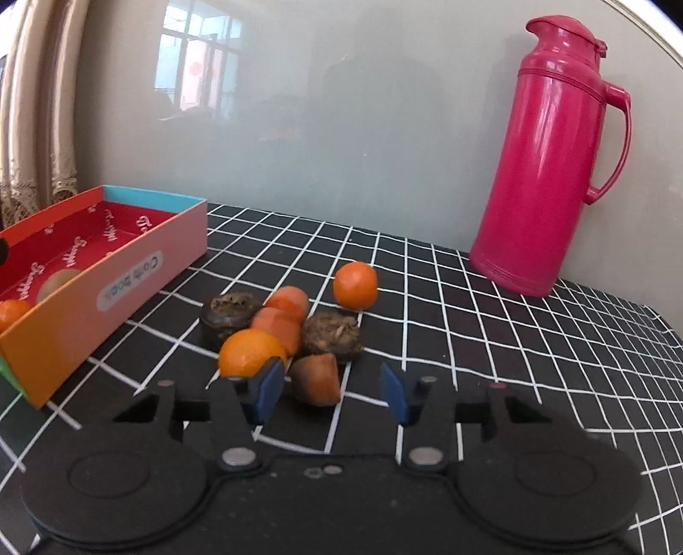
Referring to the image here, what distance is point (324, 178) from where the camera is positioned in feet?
1.532

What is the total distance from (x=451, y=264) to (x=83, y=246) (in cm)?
46.6

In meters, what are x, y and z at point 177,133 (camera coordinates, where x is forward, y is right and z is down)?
(0.462, -0.275, -0.276)

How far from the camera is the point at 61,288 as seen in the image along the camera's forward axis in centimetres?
13.8

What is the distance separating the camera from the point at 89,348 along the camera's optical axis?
0.172 metres

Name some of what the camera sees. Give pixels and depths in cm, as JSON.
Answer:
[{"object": "black grid bench", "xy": [491, 342], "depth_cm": 26.7}, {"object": "big mandarin", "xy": [250, 352], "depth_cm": 16.7}, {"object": "pink thermos", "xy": [551, 171], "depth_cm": 29.6}, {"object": "brown cone-shaped fruit", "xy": [318, 378], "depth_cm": 16.8}]

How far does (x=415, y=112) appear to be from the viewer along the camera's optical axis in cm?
39.5

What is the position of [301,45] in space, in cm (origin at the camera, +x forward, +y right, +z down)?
(36.9, -4.8, -36.6)

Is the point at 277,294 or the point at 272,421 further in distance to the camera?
the point at 277,294

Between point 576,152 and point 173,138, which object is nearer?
point 576,152

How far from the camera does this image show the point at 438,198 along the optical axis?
449 millimetres

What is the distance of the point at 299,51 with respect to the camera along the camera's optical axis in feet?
1.229

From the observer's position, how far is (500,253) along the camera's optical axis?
1.215 feet

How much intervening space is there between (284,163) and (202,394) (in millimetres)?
446

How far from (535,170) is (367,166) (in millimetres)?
242

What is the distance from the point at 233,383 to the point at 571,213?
16.34 inches

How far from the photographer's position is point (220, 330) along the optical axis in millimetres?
201

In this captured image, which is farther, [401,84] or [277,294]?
[401,84]
